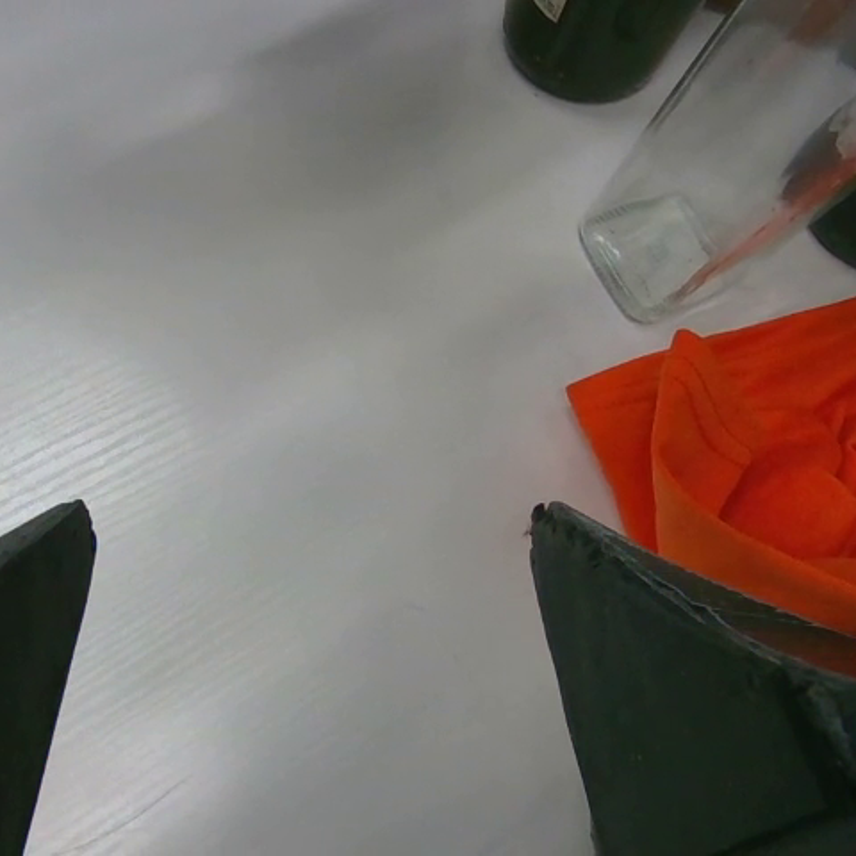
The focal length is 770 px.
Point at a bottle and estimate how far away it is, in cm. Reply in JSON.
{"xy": [585, 45], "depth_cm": 30.2}
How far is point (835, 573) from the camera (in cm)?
21.7
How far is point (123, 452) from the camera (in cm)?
28.1
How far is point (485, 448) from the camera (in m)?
0.29
